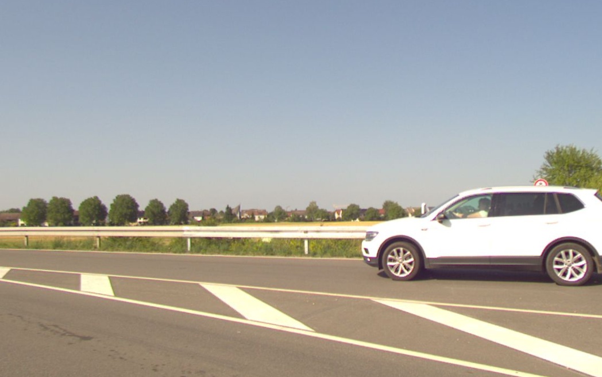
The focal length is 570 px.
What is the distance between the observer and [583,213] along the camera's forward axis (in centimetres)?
970

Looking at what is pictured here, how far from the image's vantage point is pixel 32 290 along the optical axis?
10098 millimetres

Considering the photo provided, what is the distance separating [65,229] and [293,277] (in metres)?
12.3

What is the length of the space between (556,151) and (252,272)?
58634mm

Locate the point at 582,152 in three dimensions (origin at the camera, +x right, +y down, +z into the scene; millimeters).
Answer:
(31007, -3900, 61947)

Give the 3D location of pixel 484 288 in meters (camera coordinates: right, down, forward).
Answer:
(2.94, 1.56, 9.07)

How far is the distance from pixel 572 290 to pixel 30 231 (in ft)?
61.9

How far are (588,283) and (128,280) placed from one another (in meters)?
8.27

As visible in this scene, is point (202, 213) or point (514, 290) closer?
point (514, 290)

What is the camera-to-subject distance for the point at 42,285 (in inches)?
423

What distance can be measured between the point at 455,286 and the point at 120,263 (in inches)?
356

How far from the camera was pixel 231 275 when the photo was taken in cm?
1140

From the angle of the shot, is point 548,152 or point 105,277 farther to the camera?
point 548,152

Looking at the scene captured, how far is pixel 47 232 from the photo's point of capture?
2094 centimetres

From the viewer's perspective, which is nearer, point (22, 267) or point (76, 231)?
point (22, 267)

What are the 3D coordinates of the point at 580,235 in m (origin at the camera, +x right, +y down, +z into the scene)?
(4.46, 0.72, 8.96)

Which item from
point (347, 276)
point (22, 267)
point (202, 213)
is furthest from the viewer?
point (202, 213)

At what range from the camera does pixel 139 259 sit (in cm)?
1563

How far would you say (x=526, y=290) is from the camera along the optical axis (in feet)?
29.1

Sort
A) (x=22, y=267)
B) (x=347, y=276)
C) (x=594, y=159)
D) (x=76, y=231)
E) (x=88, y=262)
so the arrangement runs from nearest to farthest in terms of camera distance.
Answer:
(x=347, y=276) < (x=22, y=267) < (x=88, y=262) < (x=76, y=231) < (x=594, y=159)

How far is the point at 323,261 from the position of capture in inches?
549

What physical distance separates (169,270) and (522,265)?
24.0 feet

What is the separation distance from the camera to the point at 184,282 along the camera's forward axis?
421 inches
